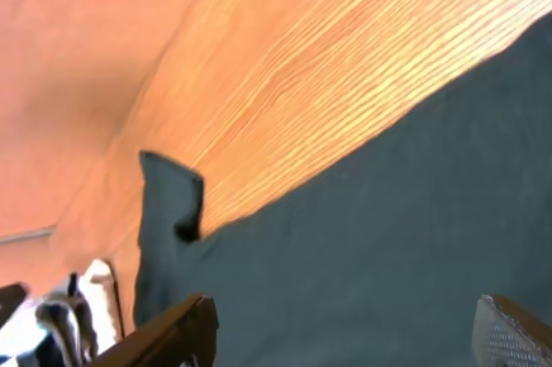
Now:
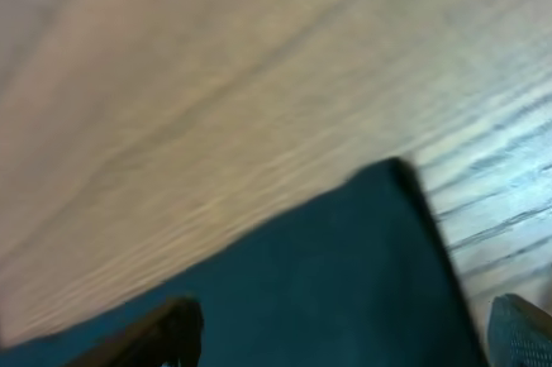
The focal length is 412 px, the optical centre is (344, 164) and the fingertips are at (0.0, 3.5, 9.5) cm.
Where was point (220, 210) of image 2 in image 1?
[394, 89]
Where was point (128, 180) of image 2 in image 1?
[302, 81]
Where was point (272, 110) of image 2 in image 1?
out of view
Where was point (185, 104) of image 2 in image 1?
[353, 4]
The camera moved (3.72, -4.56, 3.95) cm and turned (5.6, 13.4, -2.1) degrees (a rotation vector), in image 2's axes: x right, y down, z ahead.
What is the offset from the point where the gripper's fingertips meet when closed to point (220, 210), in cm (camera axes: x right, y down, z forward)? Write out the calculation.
Same point in image 1: (394, 89)
Lens distortion: small
With the camera's turn undone = (394, 89) rotated by (-5.6, -13.4, 2.1) degrees = (299, 130)
Shift in y = 130 - 210 = -80 px
Pixels from centre = 130 - 164 = -34 px
Depth = (focal length * move down - pixels from centre * move ahead) / shift = (412 * (-4.56) - (-34) * 3.95) / (-80) = (-1878.72 - (-134.3)) / (-80) = -1744.42 / (-80) = 21.8 cm
Right of the camera = (x - centre x) * depth / focal length = (220 - 344) * 21.8 / 412 = -6.6 cm
Down from the camera = (y - centre y) * depth / focal length = (210 - 164) * 21.8 / 412 = 2.4 cm
From the fingertips = (right, down, depth) - fingertips = (-6.6, 2.4, 21.8) - (0.0, 3.5, 9.5) = (-6.6, -1.1, 12.3) cm
If I closed now, would that point be between the fingertips? no
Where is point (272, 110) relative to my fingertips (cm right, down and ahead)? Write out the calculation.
Same point in image 1: out of view, so can't triangulate
Depth by eye ≈ 20.5 cm
Right of the camera = (x - centre x) * depth / focal length = (272 - 344) * 20.5 / 412 = -3.6 cm
Down from the camera = (y - centre y) * depth / focal length = (110 - 164) * 20.5 / 412 = -2.7 cm
From the fingertips = (right, down, depth) - fingertips = (-3.6, -2.7, 20.5) - (0.0, 3.5, 9.5) = (-3.6, -6.2, 11.0) cm
If I closed now, would that point be between the fingertips? no
